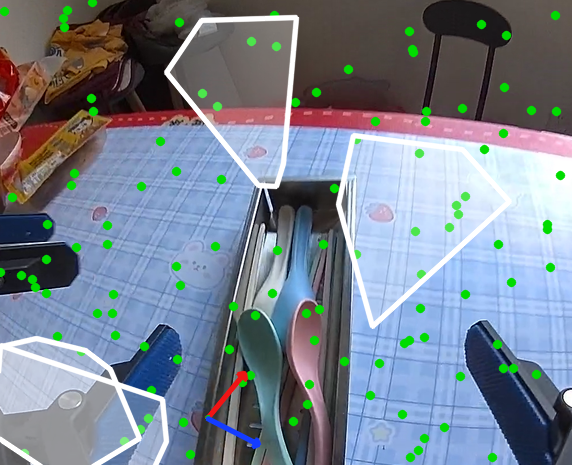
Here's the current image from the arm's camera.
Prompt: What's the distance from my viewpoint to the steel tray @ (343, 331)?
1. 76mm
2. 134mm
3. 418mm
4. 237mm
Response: 4

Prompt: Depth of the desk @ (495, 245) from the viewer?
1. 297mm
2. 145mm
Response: 1

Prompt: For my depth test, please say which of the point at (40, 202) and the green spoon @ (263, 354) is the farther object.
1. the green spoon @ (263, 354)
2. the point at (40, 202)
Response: 2

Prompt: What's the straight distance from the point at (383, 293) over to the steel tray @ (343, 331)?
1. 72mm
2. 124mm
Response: 1

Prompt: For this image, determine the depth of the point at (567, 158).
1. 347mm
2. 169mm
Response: 1

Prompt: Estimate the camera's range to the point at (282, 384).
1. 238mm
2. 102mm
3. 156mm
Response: 1

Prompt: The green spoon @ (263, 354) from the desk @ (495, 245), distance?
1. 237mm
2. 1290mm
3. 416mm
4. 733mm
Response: 1

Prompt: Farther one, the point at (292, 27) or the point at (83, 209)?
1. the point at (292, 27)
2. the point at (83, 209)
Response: 1

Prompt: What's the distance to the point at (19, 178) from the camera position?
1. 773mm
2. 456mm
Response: 2

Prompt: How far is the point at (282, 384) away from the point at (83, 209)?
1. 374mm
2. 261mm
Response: 1

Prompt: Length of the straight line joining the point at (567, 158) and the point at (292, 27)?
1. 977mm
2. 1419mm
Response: 1

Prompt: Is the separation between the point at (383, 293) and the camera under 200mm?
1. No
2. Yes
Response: 1

